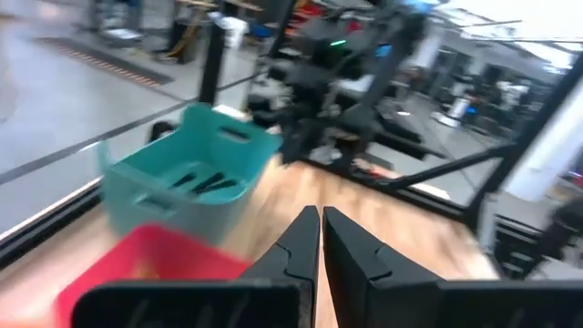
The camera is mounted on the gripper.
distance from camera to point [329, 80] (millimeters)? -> 431 mm
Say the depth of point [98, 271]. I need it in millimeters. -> 276 mm
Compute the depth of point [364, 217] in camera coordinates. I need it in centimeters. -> 63.8 cm
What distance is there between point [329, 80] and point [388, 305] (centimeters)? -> 40.9 cm
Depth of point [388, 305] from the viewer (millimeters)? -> 52 mm
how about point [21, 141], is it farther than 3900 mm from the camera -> Nope
